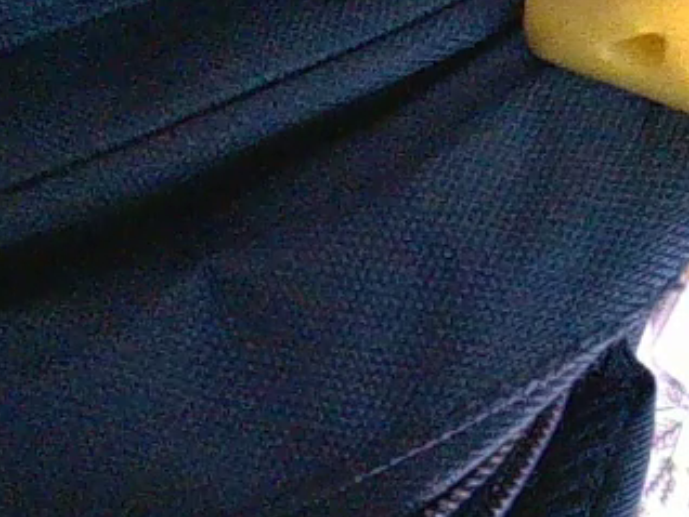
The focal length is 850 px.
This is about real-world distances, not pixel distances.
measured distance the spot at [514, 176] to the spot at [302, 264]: 22 mm.
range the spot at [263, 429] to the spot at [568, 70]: 47 mm.
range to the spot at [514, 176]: 82 mm.
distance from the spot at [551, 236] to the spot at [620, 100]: 16 mm.
